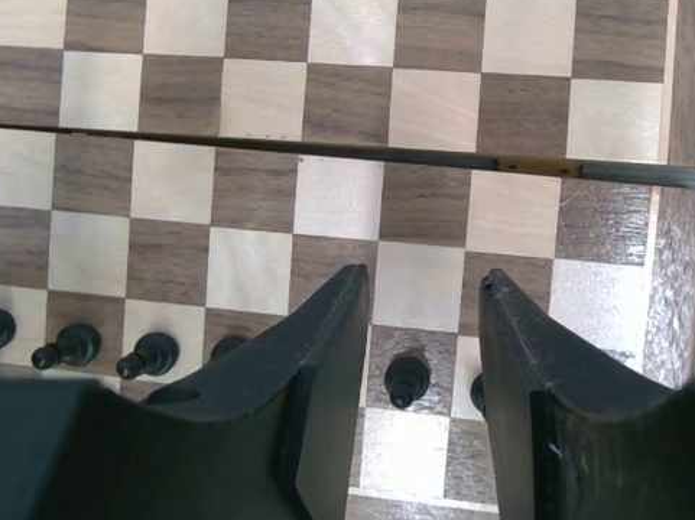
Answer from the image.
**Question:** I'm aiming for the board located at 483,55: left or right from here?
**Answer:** right

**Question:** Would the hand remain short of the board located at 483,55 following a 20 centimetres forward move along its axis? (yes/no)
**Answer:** no

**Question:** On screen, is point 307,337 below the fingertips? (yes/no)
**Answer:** yes

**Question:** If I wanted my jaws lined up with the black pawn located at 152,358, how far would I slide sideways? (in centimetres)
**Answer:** left: 9.5

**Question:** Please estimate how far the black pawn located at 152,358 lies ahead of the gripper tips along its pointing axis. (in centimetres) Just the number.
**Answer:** 1.8

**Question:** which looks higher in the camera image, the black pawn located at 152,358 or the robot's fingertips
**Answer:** the robot's fingertips

